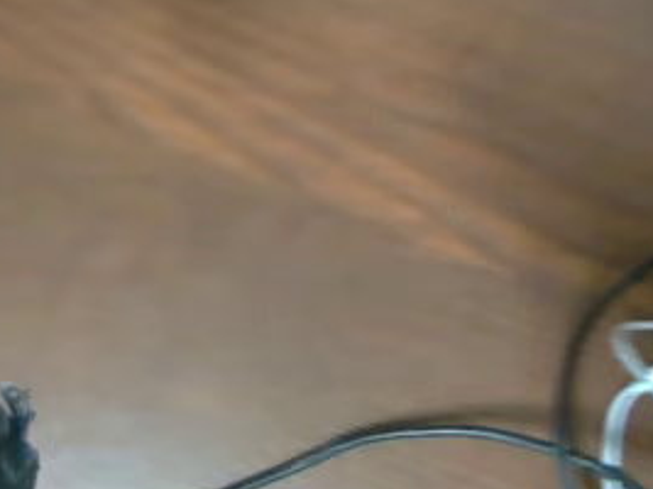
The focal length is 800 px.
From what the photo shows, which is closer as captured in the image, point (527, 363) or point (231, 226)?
point (527, 363)

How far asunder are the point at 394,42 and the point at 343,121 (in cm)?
4.6

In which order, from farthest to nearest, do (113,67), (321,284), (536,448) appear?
(113,67), (321,284), (536,448)

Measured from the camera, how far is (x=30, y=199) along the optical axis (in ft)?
1.17

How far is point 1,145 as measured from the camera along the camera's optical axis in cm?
36.3

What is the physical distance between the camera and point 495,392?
1.065ft

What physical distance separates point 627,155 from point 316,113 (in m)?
0.14

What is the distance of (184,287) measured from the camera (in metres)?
0.34

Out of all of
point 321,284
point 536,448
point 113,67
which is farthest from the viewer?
point 113,67

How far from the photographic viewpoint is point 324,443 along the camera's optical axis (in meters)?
0.32

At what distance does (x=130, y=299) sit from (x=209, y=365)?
0.145 feet

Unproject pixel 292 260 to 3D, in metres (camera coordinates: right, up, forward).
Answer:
(-0.014, -0.006, 0.343)

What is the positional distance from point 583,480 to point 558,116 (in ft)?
0.51

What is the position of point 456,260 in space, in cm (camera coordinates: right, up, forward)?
(5.6, -0.6, 33.9)

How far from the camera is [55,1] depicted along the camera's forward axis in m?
0.38

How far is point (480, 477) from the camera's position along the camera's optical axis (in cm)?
31.7

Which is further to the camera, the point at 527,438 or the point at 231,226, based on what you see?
the point at 231,226

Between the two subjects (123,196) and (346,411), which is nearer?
(346,411)

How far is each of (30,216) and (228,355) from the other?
4.28 inches

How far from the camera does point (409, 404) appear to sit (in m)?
0.33

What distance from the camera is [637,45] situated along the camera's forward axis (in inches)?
14.12

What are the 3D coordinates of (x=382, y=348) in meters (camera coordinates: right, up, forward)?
(0.024, -0.042, 0.331)

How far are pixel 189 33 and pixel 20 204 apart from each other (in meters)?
0.11
